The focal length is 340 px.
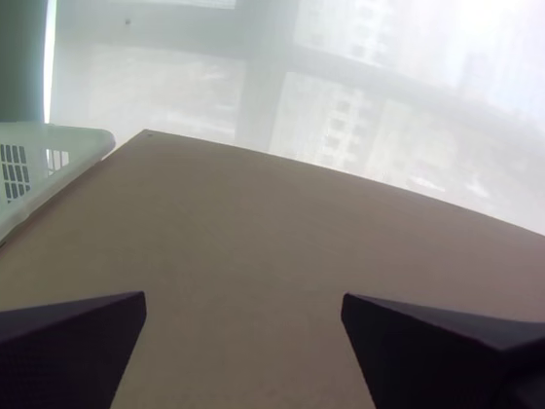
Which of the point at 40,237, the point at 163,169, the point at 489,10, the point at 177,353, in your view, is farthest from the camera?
the point at 489,10

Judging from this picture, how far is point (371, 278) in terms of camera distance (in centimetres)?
33.6

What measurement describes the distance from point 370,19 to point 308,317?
59.0 centimetres

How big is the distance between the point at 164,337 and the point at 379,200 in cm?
39.5

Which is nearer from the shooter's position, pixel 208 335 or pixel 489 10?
pixel 208 335

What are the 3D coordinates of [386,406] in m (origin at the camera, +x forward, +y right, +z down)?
(0.076, 0.033, 0.054)

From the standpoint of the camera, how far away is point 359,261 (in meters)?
0.360

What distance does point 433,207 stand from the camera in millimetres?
545

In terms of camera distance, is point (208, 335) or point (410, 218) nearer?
point (208, 335)

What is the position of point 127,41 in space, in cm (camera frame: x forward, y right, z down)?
(64.5, -32.0, -37.4)

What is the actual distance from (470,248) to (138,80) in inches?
29.16

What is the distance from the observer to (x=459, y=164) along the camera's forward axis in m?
0.710

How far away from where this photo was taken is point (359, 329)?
95mm

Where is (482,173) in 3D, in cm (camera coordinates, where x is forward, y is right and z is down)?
(71.1, 52.0, -7.9)

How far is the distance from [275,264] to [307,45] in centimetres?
49.4

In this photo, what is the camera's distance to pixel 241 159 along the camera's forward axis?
531mm

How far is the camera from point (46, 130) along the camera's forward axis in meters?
0.473

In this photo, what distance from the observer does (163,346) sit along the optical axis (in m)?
0.216

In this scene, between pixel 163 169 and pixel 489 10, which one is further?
pixel 489 10

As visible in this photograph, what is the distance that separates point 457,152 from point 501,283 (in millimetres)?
409

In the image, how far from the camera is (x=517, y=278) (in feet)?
1.328

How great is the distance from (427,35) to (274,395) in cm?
69.4

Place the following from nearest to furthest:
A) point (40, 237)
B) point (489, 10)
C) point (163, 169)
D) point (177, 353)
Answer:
point (177, 353)
point (40, 237)
point (163, 169)
point (489, 10)
